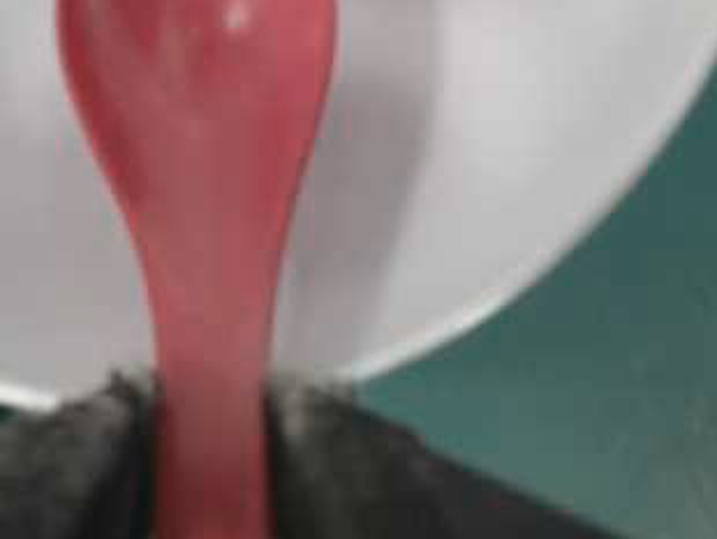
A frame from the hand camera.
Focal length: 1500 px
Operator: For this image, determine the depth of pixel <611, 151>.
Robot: roughly 8 in
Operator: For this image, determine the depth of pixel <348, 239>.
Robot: roughly 9 in
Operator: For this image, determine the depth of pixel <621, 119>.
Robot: roughly 8 in
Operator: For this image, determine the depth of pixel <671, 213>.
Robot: roughly 10 in
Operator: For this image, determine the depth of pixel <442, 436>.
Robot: roughly 10 in
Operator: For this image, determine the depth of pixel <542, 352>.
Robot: roughly 10 in
